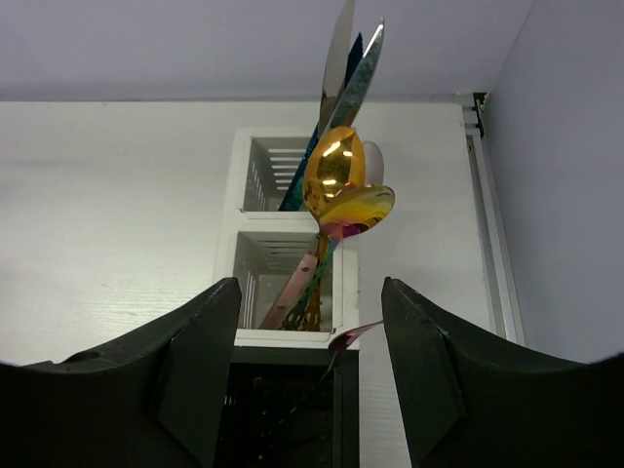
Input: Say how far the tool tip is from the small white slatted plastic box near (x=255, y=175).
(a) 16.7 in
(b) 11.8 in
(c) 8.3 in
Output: c
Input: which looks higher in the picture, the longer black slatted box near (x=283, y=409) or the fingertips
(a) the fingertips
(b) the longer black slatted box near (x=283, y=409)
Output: a
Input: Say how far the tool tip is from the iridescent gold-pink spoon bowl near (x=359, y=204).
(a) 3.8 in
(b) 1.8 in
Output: a
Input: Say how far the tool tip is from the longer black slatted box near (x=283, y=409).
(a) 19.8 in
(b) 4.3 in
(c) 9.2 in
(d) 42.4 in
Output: c
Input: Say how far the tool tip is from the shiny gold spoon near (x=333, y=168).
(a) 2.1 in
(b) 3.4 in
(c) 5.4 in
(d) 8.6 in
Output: c
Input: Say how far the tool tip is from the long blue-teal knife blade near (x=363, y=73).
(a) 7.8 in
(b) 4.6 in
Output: a
